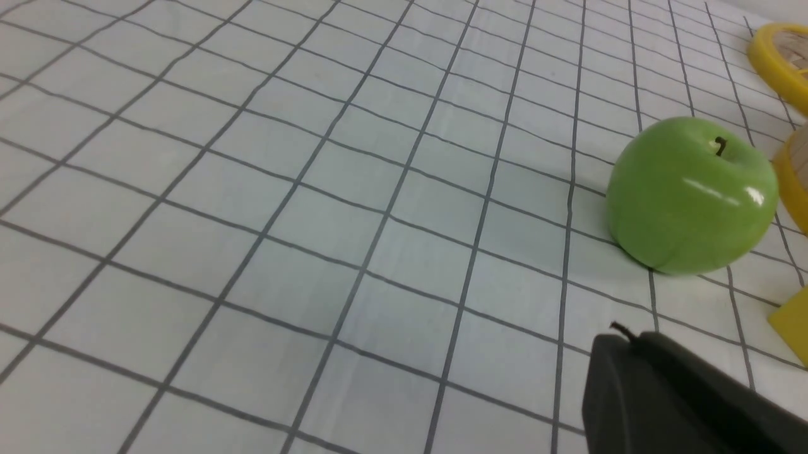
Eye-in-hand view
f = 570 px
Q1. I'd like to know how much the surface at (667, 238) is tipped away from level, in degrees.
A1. 86°.

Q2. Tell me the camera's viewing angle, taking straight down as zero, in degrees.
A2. 45°.

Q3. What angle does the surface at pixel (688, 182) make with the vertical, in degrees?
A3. 35°.

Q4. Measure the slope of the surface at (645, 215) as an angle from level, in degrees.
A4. 90°.

